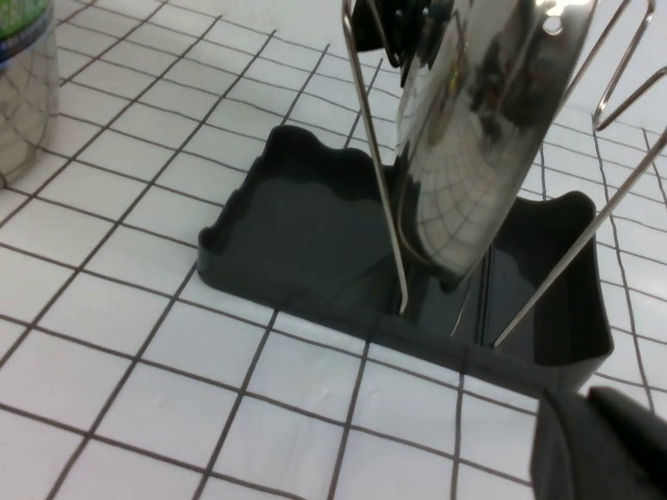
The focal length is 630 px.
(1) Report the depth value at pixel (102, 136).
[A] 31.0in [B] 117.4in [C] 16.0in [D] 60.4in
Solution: [C]
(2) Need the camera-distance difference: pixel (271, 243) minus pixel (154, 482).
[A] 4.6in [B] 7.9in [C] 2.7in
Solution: [A]
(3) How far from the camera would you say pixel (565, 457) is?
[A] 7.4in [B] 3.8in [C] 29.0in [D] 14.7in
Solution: [B]
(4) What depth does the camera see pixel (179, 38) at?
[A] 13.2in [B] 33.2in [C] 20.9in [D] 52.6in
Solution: [C]
